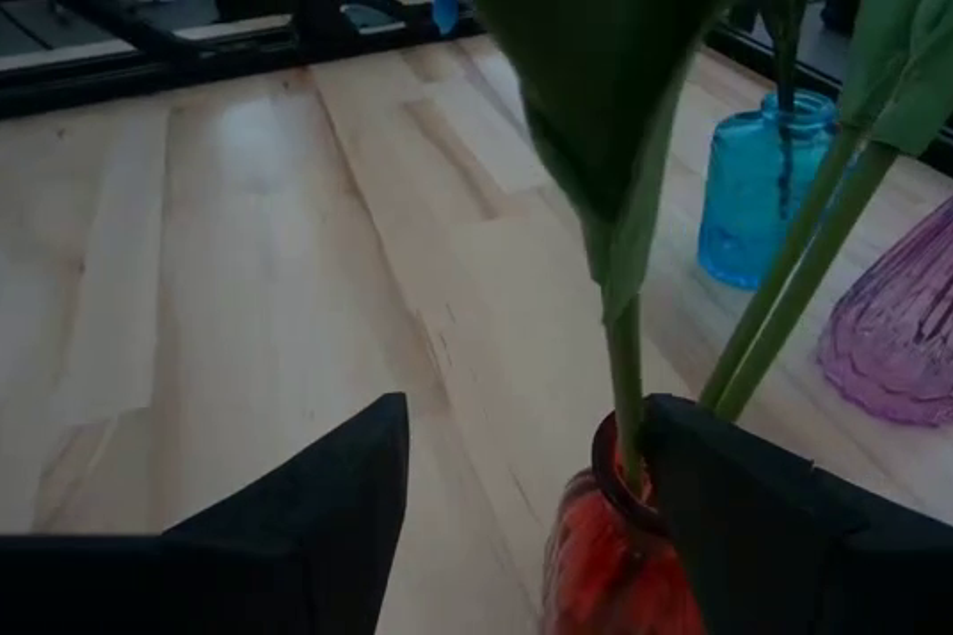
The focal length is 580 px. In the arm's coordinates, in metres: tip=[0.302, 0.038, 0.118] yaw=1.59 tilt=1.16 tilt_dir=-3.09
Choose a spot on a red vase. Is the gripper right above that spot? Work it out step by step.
Red vase: pixel (633, 593)
Spot straight below the gripper: (533, 415)
Gap right in the image ≈ 0.020 m
Gap up in the image ≈ -0.017 m
Image right, in the arm's axes = (cos(yaw), sin(yaw)) = (cos(1.59), sin(1.59)) = (-0.019, 1.000)
Image up, in the arm's axes = (-sin(yaw), cos(yaw)) = (-1.000, -0.019)
Move = gap right · image right + gap up · image up = 0.020 · (-0.019, 1.000) + (-0.017) · (-1.000, -0.019) = (0.017, 0.020) m
New position = tip + move = (0.302, 0.038) + (0.017, 0.020) = (0.319, 0.058) m
Length of the move = √(0.017² + 0.020²) = 0.026 m
Lined up (within 0.02 m)? 0.026 ≥ 0.02, so no
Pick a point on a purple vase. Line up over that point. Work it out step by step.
Purple vase: pixel (921, 333)
Spot straight below the gripper: (533, 415)
Gap right in the image ≈ 0.165 m
Gap up in the image ≈ 0.099 m
Image right, in the arm's axes = (cos(yaw), sin(yaw)) = (cos(1.59), sin(1.59)) = (-0.019, 1.000)
Image up, in the arm's axes = (-sin(yaw), cos(yaw)) = (-1.000, -0.019)
Move = gap right · image right + gap up · image up = 0.165 · (-0.019, 1.000) + 0.099 · (-1.000, -0.019) = (-0.102, 0.163) m
New position = tip + move = (0.302, 0.038) + (-0.102, 0.163) = (0.200, 0.201) m
Length of the move = √((-0.102)² + 0.163²) = 0.192 m
Lined up already (within 0.02 m)? 0.192 ≥ 0.02, so no
